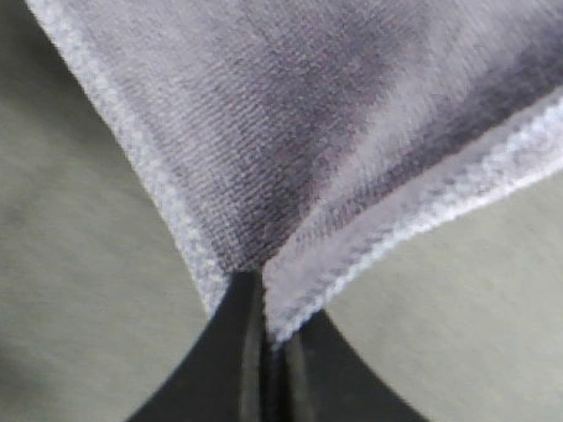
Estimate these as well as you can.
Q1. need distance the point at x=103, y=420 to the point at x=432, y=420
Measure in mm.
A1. Roughly 124 mm in a straight line.

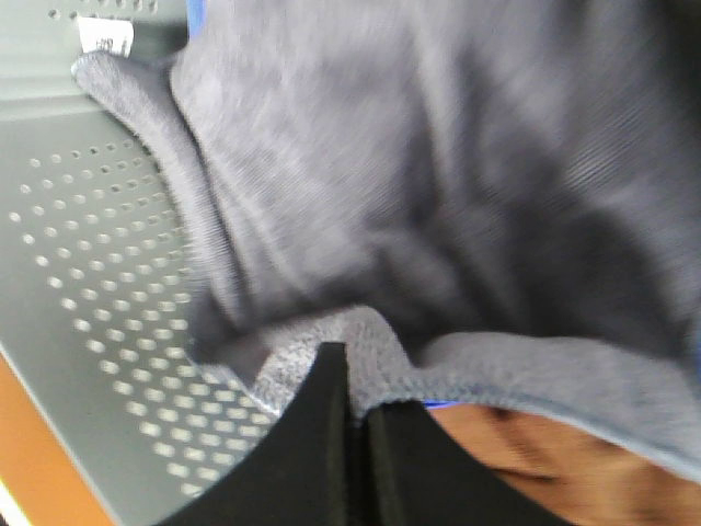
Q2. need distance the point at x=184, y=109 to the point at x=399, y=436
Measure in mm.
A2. Roughly 202 mm in a straight line.

